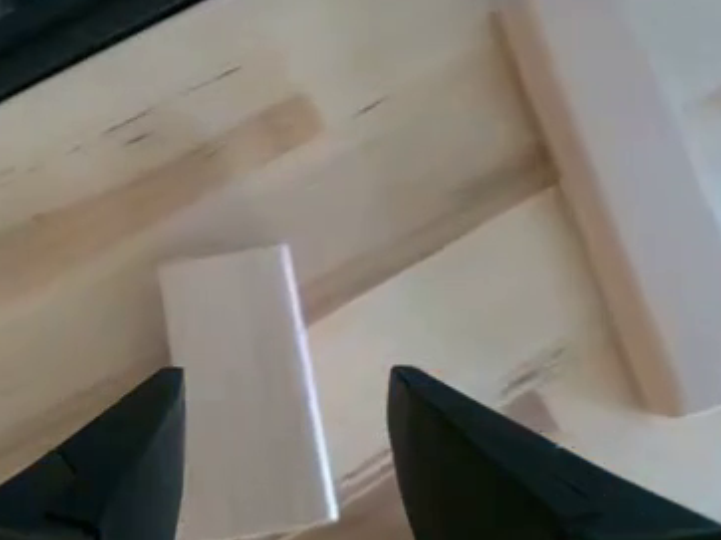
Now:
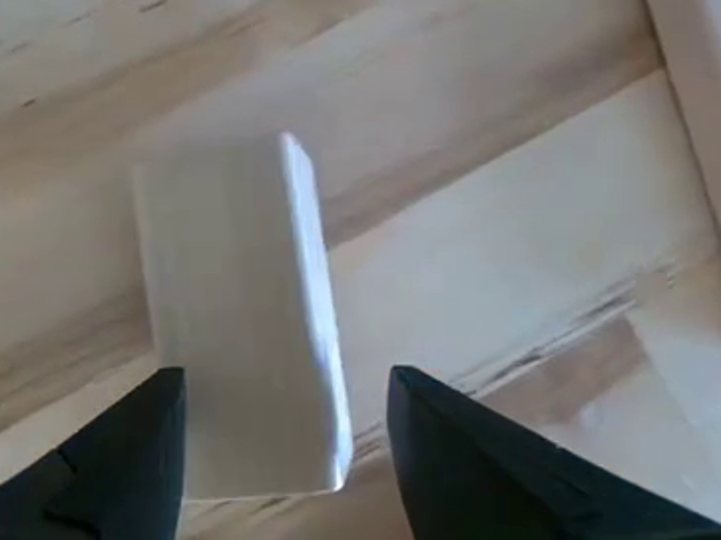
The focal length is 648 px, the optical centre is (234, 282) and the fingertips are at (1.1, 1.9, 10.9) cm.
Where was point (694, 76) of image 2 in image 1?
[577, 193]
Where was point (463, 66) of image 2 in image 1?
[394, 183]
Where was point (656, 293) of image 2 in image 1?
[559, 372]
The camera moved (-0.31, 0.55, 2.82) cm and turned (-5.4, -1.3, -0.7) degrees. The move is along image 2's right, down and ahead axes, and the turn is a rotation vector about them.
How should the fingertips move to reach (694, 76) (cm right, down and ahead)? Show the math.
In image 1: (577, 193)
Lens distortion: small
Without the rotation = (577, 193) rotated by (5.4, 1.3, 0.7) degrees = (604, 133)
Disparity in x = 604 - 694 = -90 px
Pixels from centre = 604 - 234 = 370 px
Depth = (focal length · move right - pixels from centre · move ahead) / disparity = (648 · (-0.31) - 370 · 2.82) / (-90) = (-200.88 - 1043.4) / (-90) = -1244.28 / (-90) = 13.8 cm
Right of the camera = (x - centre x) · depth / focal length = (694 - 234) · 13.8 / 648 = 9.8 cm
Down from the camera = (y - centre y) · depth / focal length = (76 - 282) · 13.8 / 648 = -4.4 cm
From the fingertips = (right, down, depth) - fingertips = (9.8, -4.4, 13.8) - (1.1, 1.9, 10.9) = (8.7, -6.3, 2.9) cm
If I closed now, would that point be between the fingertips? no
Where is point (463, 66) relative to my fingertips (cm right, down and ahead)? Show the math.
In image 1: (394, 183)
Lens distortion: small
Without the rotation = (394, 183) rotated by (5.4, 1.3, 0.7) degrees = (415, 121)
Disparity in y = 121 - 66 = 55 px
Pixels from centre = 121 - 282 = -161 px
Depth = (focal length · move down - pixels from centre · move ahead) / disparity = (648 · 0.55 - (-161) · 2.82) / 55 = (356.4 - (-454.02)) / 55 = 810.42 / 55 = 14.7 cm
Right of the camera = (x - centre x) · depth / focal length = (463 - 234) · 14.7 / 648 = 5.2 cm
Down from the camera = (y - centre y) · depth / focal length = (66 - 282) · 14.7 / 648 = -4.9 cm
From the fingertips = (right, down, depth) - fingertips = (5.2, -4.9, 14.7) - (1.1, 1.9, 10.9) = (4.1, -6.8, 3.8) cm
If I closed now, would that point be between the fingertips? no
